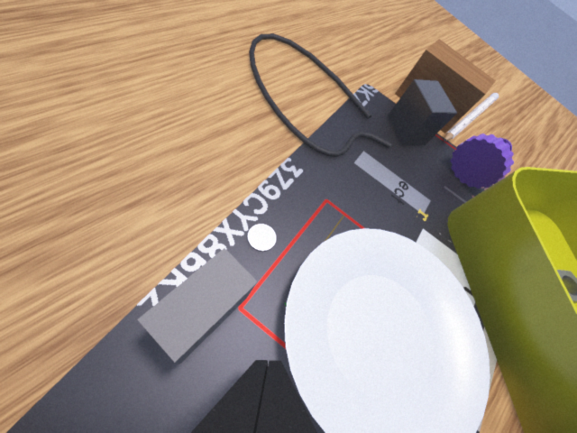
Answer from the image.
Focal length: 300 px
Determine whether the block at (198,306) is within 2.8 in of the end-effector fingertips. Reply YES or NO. YES
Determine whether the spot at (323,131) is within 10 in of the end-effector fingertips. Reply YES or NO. YES
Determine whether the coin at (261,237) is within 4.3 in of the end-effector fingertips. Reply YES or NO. YES
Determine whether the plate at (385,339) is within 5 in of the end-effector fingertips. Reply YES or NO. YES
